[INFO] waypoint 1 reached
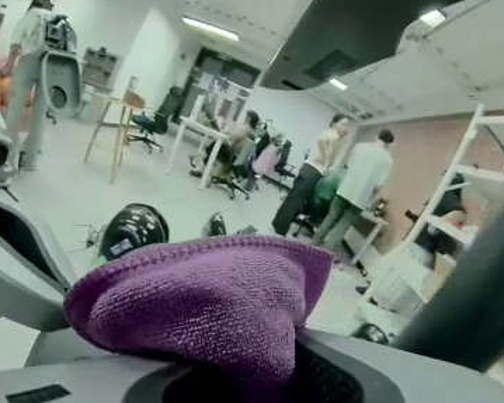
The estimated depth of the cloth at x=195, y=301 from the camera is 0.07 meters.
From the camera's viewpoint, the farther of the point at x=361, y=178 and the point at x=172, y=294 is the point at x=361, y=178.
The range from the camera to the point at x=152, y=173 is 2.63 meters.
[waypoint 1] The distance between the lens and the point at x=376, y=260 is 2.46 meters.
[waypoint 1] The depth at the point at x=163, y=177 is 2.67 meters.
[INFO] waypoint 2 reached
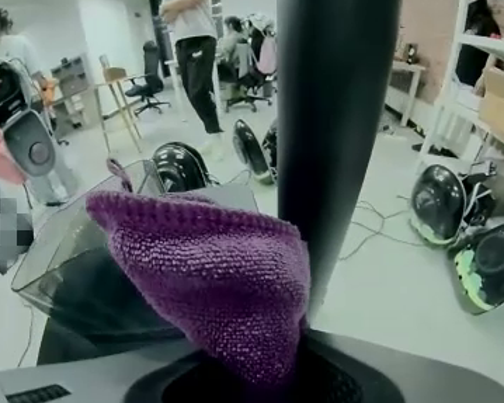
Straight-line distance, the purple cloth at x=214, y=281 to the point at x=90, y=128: 4.73 meters.
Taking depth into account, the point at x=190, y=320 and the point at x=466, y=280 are 1.07 meters apart.
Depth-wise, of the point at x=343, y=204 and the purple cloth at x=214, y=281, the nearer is the purple cloth at x=214, y=281.
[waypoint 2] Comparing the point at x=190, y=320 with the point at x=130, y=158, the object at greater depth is the point at x=130, y=158.
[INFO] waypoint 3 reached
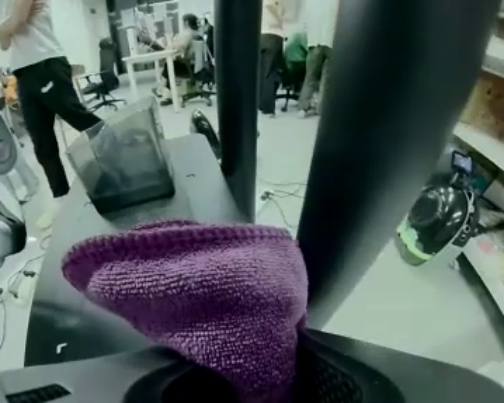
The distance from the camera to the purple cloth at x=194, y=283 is 0.07 meters.
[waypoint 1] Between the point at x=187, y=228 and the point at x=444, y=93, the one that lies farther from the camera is the point at x=444, y=93.
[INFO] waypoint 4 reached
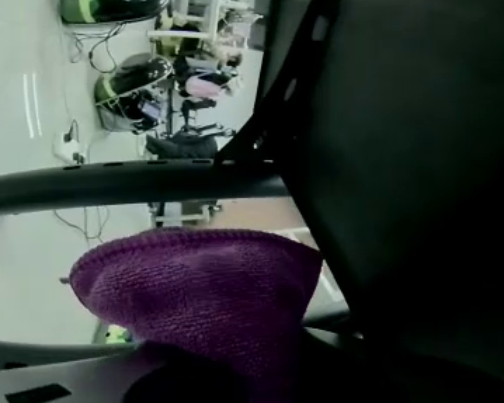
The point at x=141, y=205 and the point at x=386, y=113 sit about 2.41 meters from each other.
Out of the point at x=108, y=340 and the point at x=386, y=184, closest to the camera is the point at x=386, y=184.
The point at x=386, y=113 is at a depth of 0.12 meters.
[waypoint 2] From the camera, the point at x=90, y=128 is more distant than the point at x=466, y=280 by 2.85 meters.
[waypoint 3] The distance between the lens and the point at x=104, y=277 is 0.07 meters.
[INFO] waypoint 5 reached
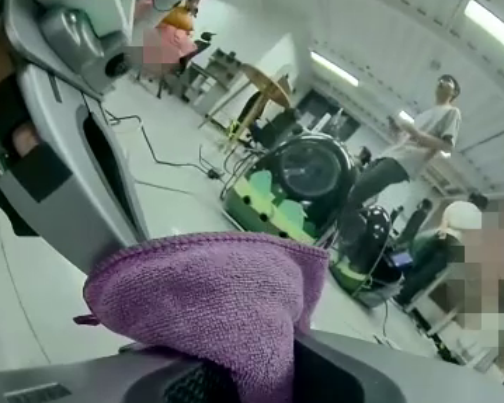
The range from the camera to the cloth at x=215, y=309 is 0.07 meters.
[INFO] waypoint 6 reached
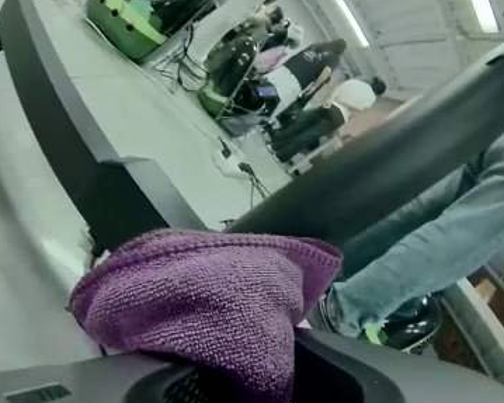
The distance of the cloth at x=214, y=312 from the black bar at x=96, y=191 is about 0.12 meters.
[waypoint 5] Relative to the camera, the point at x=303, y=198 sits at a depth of 0.57 meters.
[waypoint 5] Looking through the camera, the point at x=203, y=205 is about 0.60 meters away.
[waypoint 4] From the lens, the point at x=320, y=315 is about 0.15 meters away.
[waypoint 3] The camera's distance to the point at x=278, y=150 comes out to 1.77 meters.
